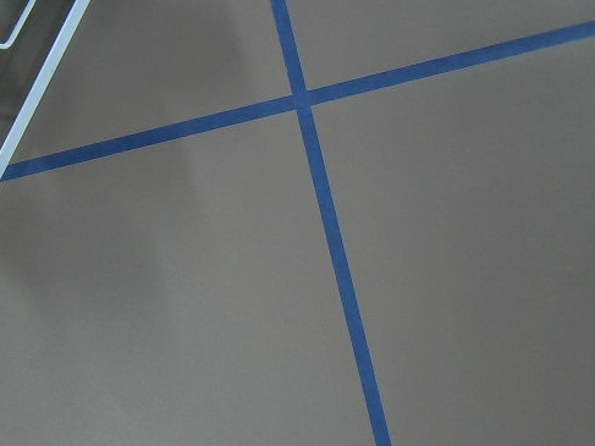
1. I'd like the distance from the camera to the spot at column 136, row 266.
377 mm
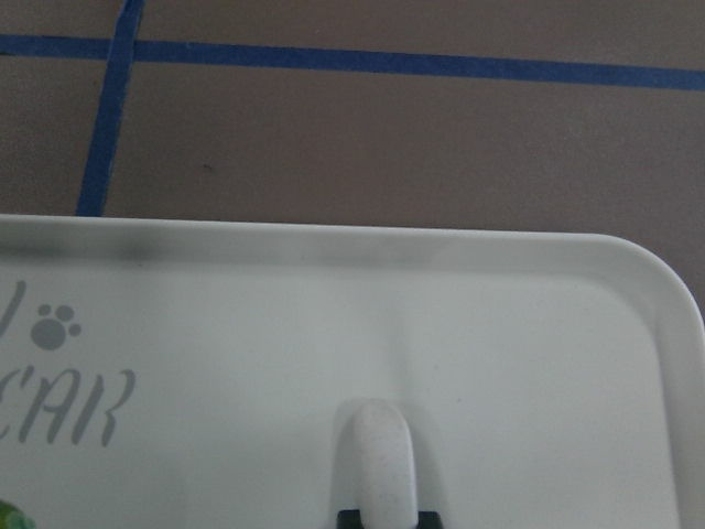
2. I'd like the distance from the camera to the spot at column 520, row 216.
190 mm
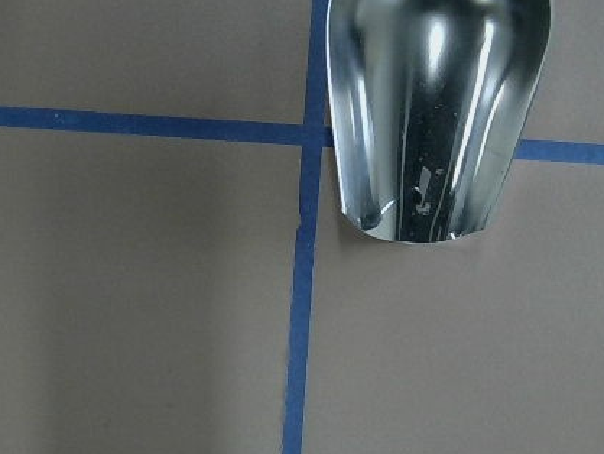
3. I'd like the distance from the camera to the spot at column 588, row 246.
327 mm
